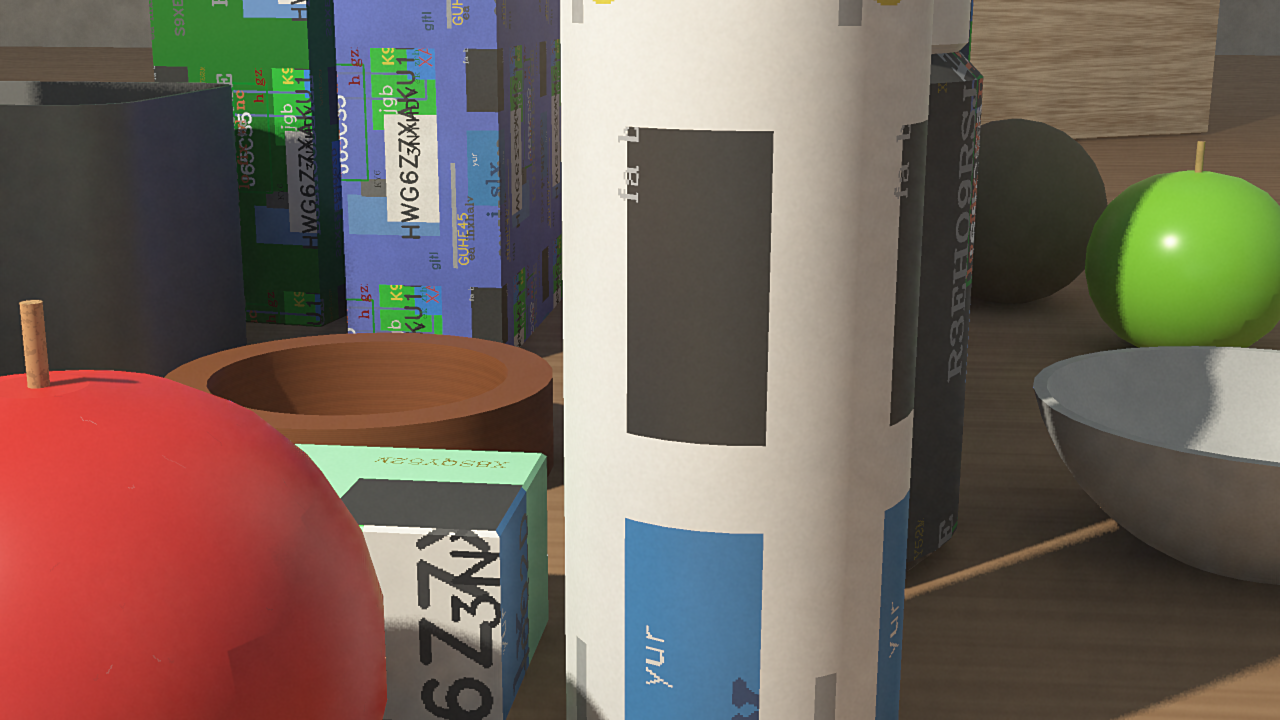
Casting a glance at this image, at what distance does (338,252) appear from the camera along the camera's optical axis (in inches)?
21.86

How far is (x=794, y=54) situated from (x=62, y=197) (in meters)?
0.28

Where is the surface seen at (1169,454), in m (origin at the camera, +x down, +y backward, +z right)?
(0.018, -0.289, 0.103)

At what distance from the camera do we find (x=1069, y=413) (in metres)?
0.31

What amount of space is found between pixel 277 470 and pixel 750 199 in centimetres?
6.9

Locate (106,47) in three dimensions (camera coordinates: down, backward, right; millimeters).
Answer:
(-704, -3354, -1202)

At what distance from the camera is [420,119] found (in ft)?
1.54

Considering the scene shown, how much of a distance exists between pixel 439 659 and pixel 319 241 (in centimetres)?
31.9

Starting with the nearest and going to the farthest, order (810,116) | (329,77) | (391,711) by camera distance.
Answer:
(810,116) < (391,711) < (329,77)

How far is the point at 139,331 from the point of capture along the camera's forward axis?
43.0 cm

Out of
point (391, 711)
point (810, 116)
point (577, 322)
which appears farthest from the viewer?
point (391, 711)

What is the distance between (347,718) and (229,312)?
1.130ft

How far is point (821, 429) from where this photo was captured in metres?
0.20

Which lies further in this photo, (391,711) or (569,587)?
(391,711)

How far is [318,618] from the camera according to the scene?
6.71 inches

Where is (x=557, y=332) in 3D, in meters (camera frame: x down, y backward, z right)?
(-0.010, -0.540, -0.030)

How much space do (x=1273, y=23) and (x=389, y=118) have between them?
10.201 ft

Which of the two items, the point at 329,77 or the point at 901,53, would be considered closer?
the point at 901,53

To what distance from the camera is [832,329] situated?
20.0 cm

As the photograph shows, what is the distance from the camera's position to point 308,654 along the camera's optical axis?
0.550 feet

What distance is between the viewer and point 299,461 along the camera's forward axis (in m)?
0.19

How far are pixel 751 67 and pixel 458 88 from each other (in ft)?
0.95

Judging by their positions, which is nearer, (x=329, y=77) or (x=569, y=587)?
(x=569, y=587)
